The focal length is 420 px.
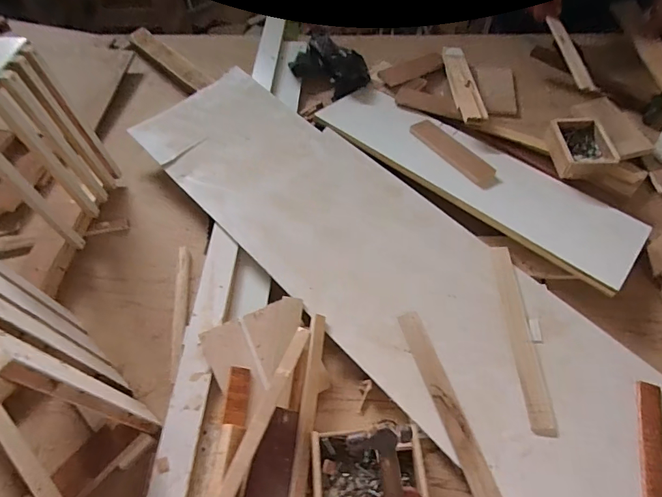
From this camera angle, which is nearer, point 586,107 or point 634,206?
point 634,206

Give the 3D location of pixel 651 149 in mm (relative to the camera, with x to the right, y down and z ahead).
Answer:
(648, -199, 842)

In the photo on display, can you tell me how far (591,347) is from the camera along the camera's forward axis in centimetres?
63.6

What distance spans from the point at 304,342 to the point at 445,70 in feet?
2.491

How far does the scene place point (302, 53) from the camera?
3.365ft

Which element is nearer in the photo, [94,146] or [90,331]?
[90,331]

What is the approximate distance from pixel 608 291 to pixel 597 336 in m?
0.078

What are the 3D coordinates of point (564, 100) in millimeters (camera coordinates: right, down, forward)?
(533, -337, 951)

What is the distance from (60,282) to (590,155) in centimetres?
102.3

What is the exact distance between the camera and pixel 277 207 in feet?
2.597

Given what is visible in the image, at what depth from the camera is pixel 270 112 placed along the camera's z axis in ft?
2.965

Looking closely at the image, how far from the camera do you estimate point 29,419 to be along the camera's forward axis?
0.631 meters

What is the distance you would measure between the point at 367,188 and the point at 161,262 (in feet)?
1.325

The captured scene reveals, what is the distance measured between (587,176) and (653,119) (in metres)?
0.279

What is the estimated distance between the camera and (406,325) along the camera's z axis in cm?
66.7

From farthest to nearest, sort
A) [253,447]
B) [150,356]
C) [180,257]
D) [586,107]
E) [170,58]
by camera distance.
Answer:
[170,58], [586,107], [180,257], [150,356], [253,447]

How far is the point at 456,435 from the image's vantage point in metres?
0.583

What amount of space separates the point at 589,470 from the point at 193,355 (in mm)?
585

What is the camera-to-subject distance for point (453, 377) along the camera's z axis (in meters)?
0.626

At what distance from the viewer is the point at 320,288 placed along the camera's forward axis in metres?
0.701

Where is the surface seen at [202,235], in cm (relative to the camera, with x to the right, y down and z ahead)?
(-24.9, -2.5, 80.7)

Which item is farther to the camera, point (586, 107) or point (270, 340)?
point (586, 107)

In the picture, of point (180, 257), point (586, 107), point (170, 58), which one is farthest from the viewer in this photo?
point (170, 58)
